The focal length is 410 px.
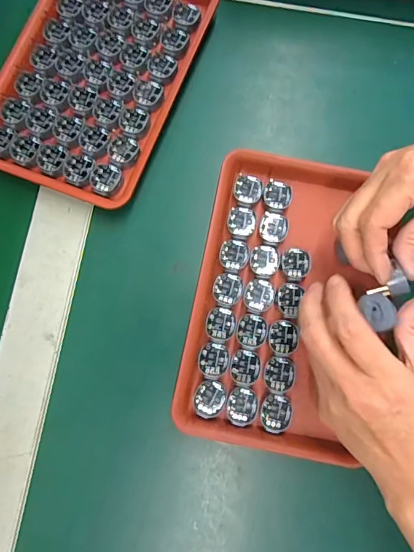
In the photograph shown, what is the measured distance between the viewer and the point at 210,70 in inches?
15.14

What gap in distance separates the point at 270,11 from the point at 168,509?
0.460 meters

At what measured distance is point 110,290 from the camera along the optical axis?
0.363 metres

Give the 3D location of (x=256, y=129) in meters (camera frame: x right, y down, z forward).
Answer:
(0.047, -0.138, 0.381)

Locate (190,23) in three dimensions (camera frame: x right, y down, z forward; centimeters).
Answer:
(-1.5, -23.8, 38.4)

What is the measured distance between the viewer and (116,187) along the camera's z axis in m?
0.363

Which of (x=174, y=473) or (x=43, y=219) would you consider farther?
(x=43, y=219)

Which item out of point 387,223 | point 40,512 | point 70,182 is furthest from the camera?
point 70,182

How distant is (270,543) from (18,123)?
40.8 centimetres

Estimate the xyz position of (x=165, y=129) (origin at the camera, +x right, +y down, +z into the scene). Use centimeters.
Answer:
(-3.7, -13.4, 37.5)

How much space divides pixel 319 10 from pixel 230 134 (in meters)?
0.160

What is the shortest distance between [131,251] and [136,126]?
112 millimetres

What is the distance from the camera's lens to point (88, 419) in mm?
332

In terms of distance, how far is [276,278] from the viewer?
34.6 centimetres

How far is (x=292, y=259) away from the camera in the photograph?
1.145 feet

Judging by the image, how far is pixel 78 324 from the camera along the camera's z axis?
35.3 centimetres

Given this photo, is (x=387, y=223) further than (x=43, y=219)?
No

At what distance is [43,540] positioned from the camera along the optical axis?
321 millimetres

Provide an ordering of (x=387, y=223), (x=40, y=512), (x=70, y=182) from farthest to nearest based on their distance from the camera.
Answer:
1. (x=70, y=182)
2. (x=40, y=512)
3. (x=387, y=223)

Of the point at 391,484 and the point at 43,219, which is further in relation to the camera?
the point at 43,219

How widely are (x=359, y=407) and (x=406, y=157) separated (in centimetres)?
16.4

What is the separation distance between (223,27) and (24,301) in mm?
315

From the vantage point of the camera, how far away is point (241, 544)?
320 mm
